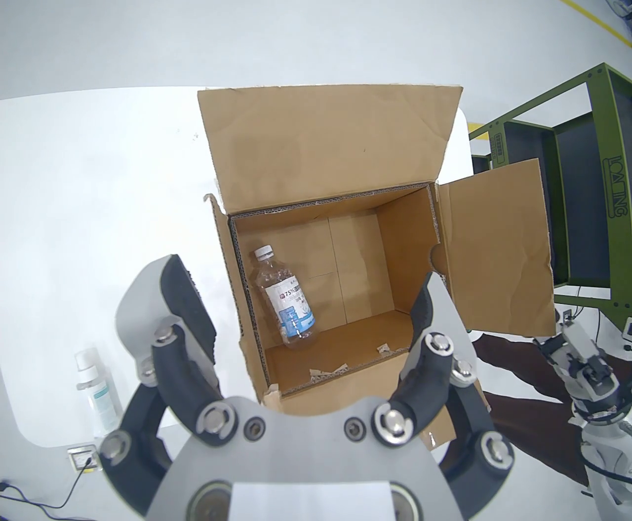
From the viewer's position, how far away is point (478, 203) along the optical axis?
1.006 feet

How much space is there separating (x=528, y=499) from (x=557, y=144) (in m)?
2.465

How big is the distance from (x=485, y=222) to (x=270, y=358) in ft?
1.221

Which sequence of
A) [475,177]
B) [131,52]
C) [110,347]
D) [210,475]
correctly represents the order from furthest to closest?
[131,52], [110,347], [475,177], [210,475]

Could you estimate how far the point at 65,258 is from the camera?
0.358m

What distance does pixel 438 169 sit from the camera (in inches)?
13.13

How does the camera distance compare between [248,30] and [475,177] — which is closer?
[475,177]

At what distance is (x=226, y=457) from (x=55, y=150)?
545mm

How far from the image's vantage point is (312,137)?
0.255m

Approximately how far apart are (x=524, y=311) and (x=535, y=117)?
6.546 ft

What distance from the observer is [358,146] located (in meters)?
0.277

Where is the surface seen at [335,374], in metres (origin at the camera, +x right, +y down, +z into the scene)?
(0.037, 0.146, 0.311)

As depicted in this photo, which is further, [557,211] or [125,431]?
[557,211]

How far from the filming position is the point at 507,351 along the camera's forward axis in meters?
0.882

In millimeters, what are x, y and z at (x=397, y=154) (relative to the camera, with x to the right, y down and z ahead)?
(115, -141, 299)

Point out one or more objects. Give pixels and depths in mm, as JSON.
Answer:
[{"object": "bottle", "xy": [287, 305], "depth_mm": 387}, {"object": "table", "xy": [99, 196], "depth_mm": 371}, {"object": "box", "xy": [326, 147], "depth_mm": 265}]

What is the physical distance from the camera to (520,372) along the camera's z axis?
0.823m

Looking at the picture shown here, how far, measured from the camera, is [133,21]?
2.998 ft
